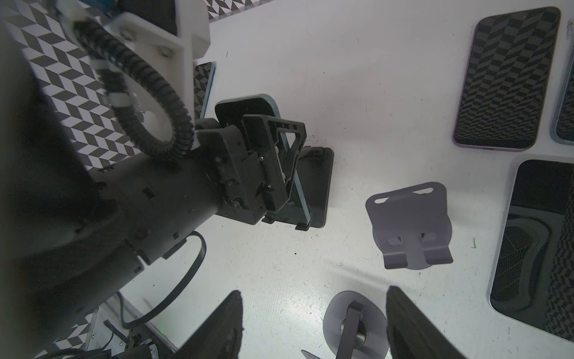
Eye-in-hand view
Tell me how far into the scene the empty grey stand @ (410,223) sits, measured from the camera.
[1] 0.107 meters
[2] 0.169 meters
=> 2
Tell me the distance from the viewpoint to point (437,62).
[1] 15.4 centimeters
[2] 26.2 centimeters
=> 2
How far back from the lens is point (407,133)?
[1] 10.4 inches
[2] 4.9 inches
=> 1
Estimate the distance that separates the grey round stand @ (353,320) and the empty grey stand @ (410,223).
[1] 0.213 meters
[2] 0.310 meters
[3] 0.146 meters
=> 3
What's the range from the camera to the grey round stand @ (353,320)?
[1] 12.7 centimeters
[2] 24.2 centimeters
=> 2
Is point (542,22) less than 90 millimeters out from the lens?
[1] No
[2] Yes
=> 1
